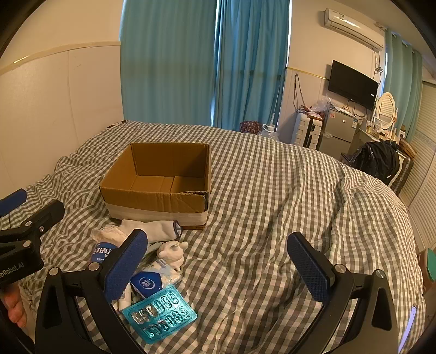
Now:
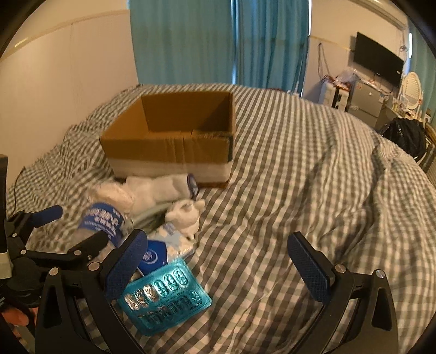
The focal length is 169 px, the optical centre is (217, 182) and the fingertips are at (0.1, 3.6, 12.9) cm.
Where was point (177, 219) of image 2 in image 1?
[167, 256]
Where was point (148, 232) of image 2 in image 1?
[144, 266]
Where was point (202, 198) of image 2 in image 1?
[184, 238]
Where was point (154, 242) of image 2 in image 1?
[151, 273]
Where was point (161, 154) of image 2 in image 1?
[152, 204]
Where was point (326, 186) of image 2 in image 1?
[286, 224]
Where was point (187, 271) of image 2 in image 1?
[177, 293]
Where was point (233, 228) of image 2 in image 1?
[210, 261]
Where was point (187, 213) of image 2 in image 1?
[174, 252]
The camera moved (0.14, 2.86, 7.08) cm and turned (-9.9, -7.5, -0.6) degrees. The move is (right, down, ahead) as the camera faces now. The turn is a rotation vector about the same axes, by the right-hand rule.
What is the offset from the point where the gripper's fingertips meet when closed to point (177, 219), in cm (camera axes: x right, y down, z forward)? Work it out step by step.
Match in image 1: (167, 256)
Lens distortion: too large to triangulate
Estimated depth ≈ 19.9 cm
Right of the camera ≈ -5.0 cm
Down from the camera ≈ 4.5 cm
From the fingertips = (right, down, depth) - fingertips = (-5.0, 4.5, 19.9) - (0.1, 3.6, 12.9) = (-5.1, 0.9, 7.0) cm
Is that point where the fingertips would close? no
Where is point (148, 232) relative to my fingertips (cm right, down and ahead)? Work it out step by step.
Match in image 1: (144, 266)
Lens distortion: too large to triangulate
Estimated depth ≈ 21.0 cm
Right of the camera ≈ -9.6 cm
Down from the camera ≈ 6.9 cm
From the fingertips = (right, down, depth) - fingertips = (-9.6, 6.9, 21.0) - (0.1, 3.6, 12.9) = (-9.7, 3.3, 8.1) cm
Is that point where the fingertips would close? no
